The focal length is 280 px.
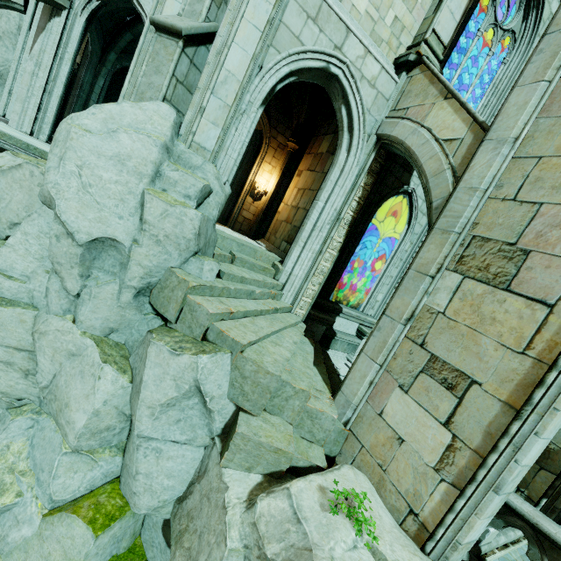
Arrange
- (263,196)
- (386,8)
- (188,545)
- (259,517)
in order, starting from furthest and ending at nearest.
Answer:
(263,196)
(386,8)
(188,545)
(259,517)

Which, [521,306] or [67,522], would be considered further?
[67,522]

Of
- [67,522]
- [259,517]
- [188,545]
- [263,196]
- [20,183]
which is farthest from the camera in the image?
[263,196]

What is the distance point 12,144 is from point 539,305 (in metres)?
11.2

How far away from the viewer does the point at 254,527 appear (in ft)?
12.0

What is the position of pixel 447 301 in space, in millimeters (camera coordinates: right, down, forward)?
(2721, 336, 4570)

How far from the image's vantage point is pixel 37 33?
30.3ft

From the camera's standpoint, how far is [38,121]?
9898mm

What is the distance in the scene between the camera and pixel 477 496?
358cm

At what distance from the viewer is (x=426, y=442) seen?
13.7 ft

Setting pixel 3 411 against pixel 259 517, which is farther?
pixel 3 411

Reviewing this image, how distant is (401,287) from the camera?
5.26m

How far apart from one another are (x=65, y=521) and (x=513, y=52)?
17.1m

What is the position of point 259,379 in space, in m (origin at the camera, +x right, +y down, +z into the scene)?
(-0.36, 1.66, 4.73)

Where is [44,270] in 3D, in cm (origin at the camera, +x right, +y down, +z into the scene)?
(-470, -20, 558)

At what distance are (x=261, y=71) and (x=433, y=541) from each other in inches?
330

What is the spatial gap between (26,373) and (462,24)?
45.0ft

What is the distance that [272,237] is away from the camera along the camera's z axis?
12.1m

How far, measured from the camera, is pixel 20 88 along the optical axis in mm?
9531

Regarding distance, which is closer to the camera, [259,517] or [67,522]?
[259,517]

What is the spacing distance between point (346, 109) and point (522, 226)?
505 centimetres

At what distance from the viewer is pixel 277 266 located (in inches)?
324

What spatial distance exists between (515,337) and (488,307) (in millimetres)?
527
